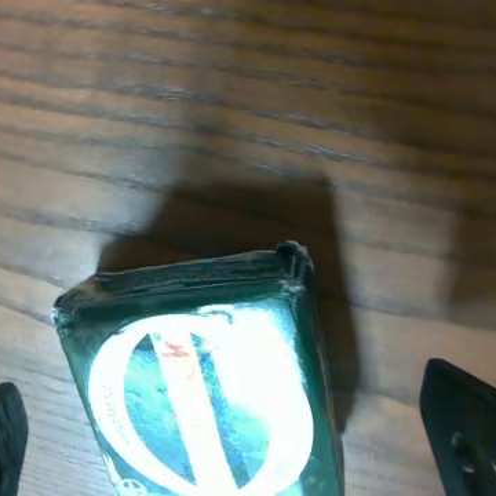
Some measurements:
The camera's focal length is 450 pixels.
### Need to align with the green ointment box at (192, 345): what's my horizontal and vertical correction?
0.3 cm left / 1.1 cm up

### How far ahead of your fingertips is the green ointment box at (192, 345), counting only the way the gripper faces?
0.8 cm

